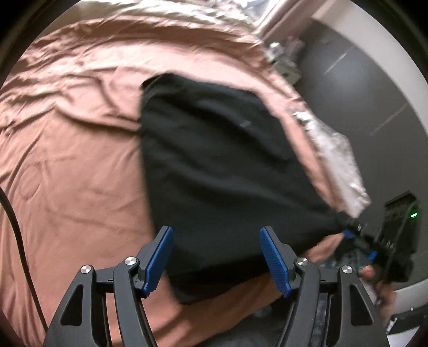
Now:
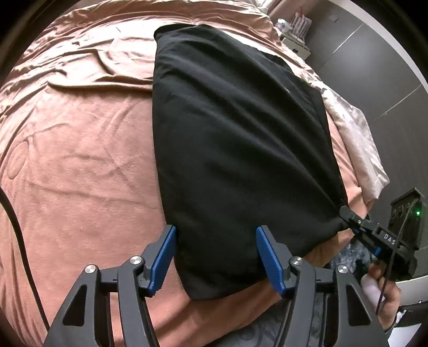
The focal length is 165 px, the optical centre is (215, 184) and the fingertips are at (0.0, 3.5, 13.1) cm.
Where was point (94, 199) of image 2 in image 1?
[106, 227]
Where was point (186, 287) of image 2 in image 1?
[177, 292]
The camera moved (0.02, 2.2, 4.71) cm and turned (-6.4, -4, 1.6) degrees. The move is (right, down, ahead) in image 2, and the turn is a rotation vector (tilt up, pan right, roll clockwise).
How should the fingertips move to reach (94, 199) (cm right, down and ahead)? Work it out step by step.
In image 1: (106, 227)
Lens distortion: too large to triangulate
Depth by eye ≈ 11.9 cm
Right of the camera ≈ -11.0 cm
Down from the camera ≈ 1.3 cm
Offset = (right, down, depth) − fingertips = (-11.0, 1.3, 11.9) − (0.0, 3.5, 13.1) = (-11.0, -2.2, -1.2) cm
Would the fingertips close on that exact spot? no
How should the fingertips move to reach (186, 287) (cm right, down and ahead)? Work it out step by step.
In image 1: (177, 292)
Lens distortion: too large to triangulate
Depth by eye ≈ 11.6 cm
Right of the camera ≈ -2.4 cm
Down from the camera ≈ 8.5 cm
Offset = (right, down, depth) − fingertips = (-2.4, 8.5, 11.6) − (0.0, 3.5, 13.1) = (-2.4, 5.0, -1.5) cm
Would the fingertips close on that exact spot? no
